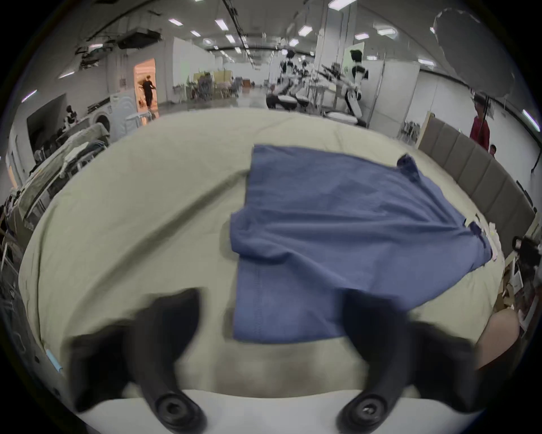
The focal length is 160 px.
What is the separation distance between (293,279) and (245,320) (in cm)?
5.6

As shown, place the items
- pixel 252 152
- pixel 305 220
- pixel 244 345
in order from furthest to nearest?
1. pixel 252 152
2. pixel 305 220
3. pixel 244 345

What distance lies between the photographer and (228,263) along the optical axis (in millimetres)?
146

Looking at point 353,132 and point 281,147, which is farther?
point 353,132

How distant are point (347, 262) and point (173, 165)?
333 millimetres

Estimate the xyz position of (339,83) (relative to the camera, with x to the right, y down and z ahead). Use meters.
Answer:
(1.091, -2.136, 1.806)

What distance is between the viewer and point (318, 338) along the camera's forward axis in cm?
9.8

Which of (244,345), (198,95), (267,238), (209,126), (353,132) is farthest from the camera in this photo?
(198,95)

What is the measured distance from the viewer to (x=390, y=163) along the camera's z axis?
1.384ft

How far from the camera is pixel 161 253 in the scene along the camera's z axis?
14.2cm

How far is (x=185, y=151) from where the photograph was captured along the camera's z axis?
320mm

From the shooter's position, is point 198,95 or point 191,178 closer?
point 191,178

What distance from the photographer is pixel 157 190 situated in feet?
0.70

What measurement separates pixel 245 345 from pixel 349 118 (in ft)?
9.45

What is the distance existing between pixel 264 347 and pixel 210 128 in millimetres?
577

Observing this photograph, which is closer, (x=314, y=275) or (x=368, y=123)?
(x=314, y=275)

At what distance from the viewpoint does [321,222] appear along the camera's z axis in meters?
0.19

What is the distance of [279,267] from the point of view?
0.15 meters

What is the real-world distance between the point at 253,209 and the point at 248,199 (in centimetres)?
2.2

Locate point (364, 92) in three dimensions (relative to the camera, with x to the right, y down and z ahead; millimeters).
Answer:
(2124, -2858, 2518)

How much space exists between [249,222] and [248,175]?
0.10m

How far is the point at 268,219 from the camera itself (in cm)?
18.8

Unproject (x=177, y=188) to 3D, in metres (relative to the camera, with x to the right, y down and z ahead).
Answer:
(-0.146, -0.045, 0.219)
